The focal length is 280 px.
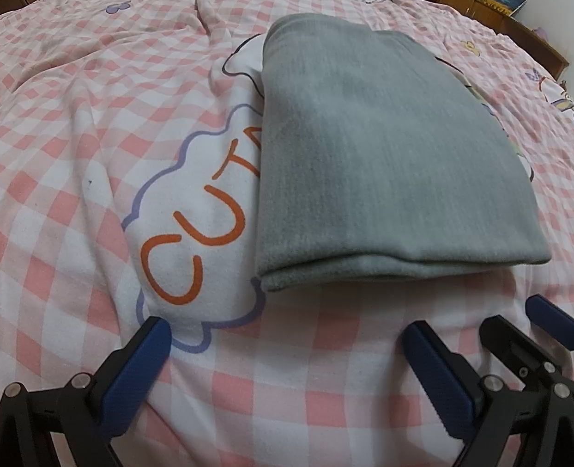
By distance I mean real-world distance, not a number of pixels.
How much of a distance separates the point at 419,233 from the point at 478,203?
46 mm

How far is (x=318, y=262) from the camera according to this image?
83mm

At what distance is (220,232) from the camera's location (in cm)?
10.2

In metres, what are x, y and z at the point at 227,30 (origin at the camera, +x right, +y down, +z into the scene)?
(-0.071, -0.243, 0.270)

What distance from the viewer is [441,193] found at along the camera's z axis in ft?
0.330

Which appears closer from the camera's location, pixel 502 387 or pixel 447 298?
pixel 502 387

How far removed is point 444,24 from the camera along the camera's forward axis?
444mm

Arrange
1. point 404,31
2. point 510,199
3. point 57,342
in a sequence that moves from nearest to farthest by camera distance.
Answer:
point 57,342, point 510,199, point 404,31

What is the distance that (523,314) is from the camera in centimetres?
12.0

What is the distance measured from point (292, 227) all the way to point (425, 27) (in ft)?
1.848

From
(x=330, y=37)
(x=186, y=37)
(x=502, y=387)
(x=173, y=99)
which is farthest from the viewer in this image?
(x=186, y=37)

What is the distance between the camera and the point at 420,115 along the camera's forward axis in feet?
0.417

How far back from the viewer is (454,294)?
0.369ft

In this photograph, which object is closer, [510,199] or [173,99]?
[510,199]

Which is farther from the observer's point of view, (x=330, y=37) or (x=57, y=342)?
(x=330, y=37)

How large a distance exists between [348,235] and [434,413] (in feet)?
0.299

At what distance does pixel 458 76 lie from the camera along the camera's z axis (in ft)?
0.913

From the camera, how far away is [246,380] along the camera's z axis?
0.293 ft

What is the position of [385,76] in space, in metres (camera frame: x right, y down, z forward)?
(0.058, -0.092, 0.140)

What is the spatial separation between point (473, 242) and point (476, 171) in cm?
4.4

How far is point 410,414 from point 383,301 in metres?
0.053

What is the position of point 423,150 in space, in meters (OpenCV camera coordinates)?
(0.060, -0.037, 0.111)

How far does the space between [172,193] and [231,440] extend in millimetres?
98
